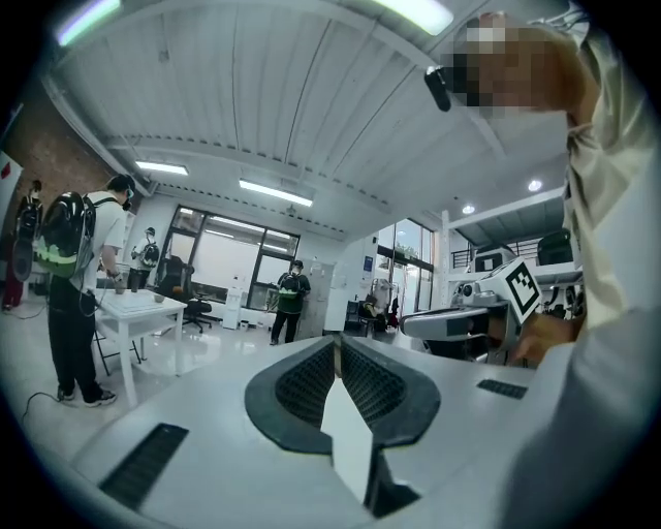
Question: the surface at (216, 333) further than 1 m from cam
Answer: yes

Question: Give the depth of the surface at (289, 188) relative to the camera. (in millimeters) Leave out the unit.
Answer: 2854

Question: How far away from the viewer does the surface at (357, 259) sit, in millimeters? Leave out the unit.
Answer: 4886

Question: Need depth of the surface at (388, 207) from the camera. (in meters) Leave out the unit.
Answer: 2.859

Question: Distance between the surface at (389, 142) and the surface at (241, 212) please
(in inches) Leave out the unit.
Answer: 153.5

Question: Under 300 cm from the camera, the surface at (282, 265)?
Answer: no

